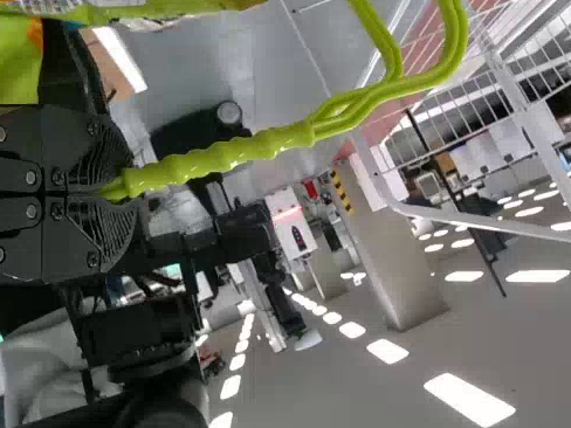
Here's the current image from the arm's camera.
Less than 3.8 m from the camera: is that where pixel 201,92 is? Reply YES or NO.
YES.
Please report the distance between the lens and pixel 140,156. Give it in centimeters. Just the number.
299.5
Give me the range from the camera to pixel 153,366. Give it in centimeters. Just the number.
37.0
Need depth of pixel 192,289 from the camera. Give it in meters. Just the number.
0.377
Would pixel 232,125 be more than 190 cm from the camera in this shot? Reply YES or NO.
YES.
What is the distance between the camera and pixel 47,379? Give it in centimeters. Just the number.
142.4
